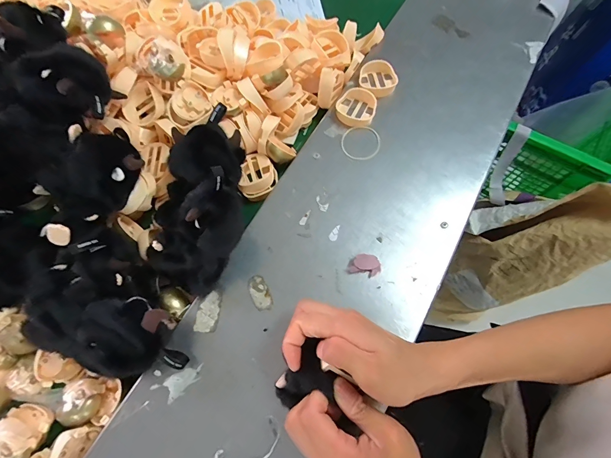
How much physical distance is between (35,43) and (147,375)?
38.3 centimetres

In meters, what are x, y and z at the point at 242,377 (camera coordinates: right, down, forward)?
(-0.068, 0.159, 0.343)

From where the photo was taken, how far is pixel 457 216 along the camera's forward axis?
0.403 metres

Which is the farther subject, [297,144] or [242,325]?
[297,144]

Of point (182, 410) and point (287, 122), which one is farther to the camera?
point (287, 122)

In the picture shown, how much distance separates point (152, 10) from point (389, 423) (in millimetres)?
611

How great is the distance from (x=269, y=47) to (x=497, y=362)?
459 millimetres

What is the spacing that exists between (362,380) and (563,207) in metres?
0.623

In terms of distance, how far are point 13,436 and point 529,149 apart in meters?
0.949

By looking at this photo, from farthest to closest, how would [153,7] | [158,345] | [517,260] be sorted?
[517,260] > [153,7] > [158,345]

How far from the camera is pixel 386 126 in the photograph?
46.0 centimetres

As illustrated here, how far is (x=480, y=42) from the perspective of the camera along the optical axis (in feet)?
1.704

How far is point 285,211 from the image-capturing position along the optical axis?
411 millimetres

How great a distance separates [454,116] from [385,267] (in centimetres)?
26.9

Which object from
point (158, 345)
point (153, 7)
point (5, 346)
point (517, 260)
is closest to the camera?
point (158, 345)

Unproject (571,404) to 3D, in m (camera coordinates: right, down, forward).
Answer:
(0.273, 0.180, 0.329)

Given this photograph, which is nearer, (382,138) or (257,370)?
(257,370)

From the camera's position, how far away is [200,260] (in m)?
0.341

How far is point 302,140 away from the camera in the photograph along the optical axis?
496mm

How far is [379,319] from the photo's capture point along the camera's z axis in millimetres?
364

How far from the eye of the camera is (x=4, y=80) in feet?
1.138

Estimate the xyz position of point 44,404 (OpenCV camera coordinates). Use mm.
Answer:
(-293, 196, 358)

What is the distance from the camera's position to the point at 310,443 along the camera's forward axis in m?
0.265
